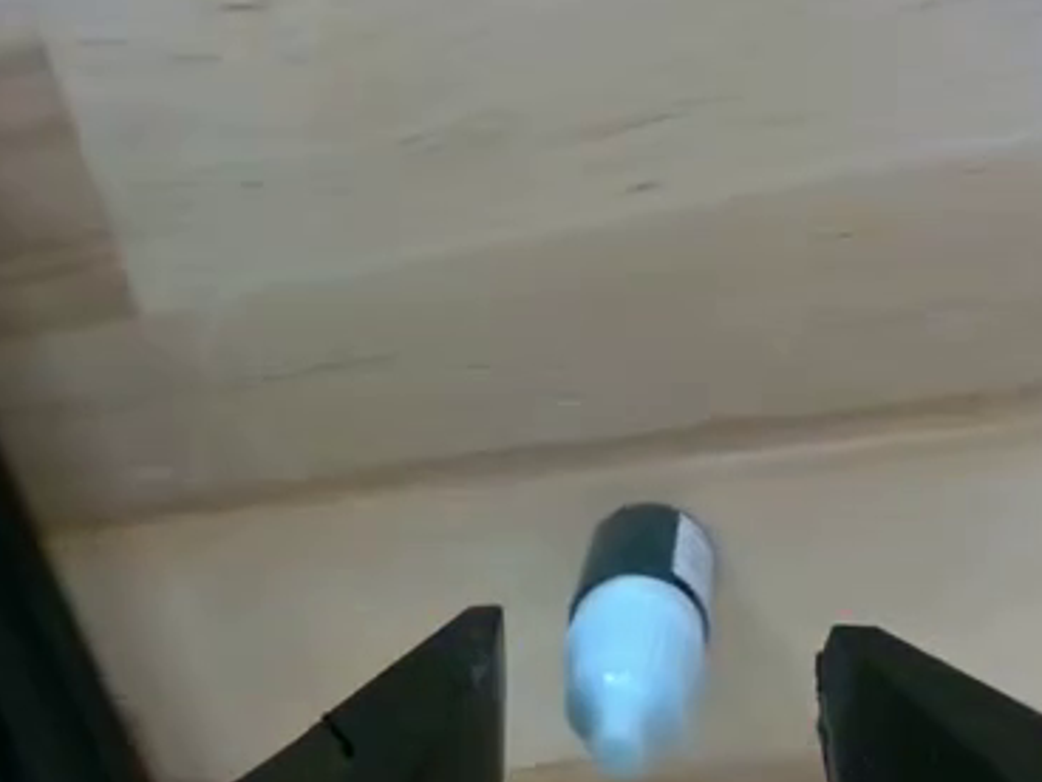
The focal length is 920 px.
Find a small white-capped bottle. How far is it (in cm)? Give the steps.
Location: (641, 616)
Endpoints: (567, 629), (705, 650)
Span in the image = √((705 − 567)² + (650 − 629)²) = 140 px
Real span ≈ 1.8 cm
Distance = focal length × real span ÷ span in the image = 920 × 1.8 ÷ 140 = 11.8 cm
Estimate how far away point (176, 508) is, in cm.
15.2
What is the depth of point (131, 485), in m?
0.152
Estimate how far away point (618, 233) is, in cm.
12.6
